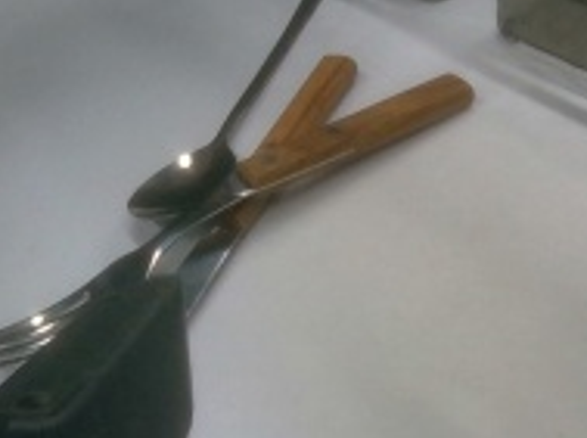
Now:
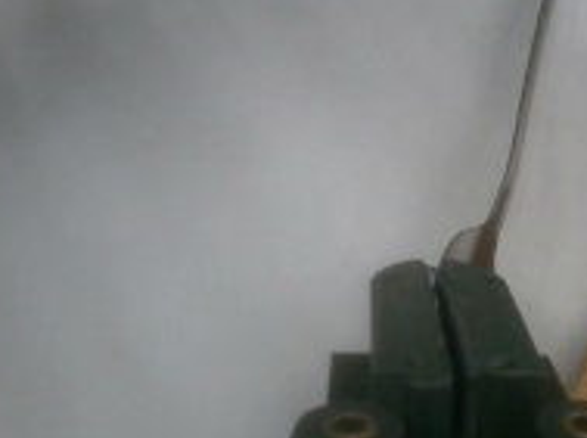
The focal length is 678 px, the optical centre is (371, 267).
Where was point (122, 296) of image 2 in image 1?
[40, 183]
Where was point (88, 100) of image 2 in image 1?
[17, 112]
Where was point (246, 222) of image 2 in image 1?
[106, 141]
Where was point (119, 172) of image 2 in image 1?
[36, 136]
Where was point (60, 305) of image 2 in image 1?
[6, 194]
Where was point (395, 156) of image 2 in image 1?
[186, 99]
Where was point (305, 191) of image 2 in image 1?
[137, 122]
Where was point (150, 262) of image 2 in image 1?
[54, 167]
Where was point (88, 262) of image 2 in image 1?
[21, 174]
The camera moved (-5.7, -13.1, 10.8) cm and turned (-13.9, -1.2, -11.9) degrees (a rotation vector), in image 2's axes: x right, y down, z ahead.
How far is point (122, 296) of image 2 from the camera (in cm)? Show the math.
In image 1: (40, 183)
Lens distortion: small
Corrected for the turn = (40, 183) rotated by (13.9, 1.2, 11.9) degrees = (77, -62)
Parallax in y = -62 - 296 = -358 px
Pixels from centre = -62 - 267 = -329 px
Depth = (focal length × move down - pixels from centre × move ahead) / parallax = (678 × (-13.1) - (-329) × 10.8) / (-358) = (-8881.8 - (-3553.2)) / (-358) = -5328.6 / (-358) = 14.9 cm
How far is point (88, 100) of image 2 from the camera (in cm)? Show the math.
In image 1: (17, 112)
Lens distortion: small
Corrected for the turn = (17, 112) rotated by (13.9, 1.2, 11.9) degrees = (60, -150)
Parallax in y = -150 - 100 = -250 px
Pixels from centre = -150 - 267 = -417 px
Depth = (focal length × move down - pixels from centre × move ahead) / parallax = (678 × (-13.1) - (-417) × 10.8) / (-250) = (-8881.8 - (-4503.6)) / (-250) = -4378.2 / (-250) = 17.5 cm
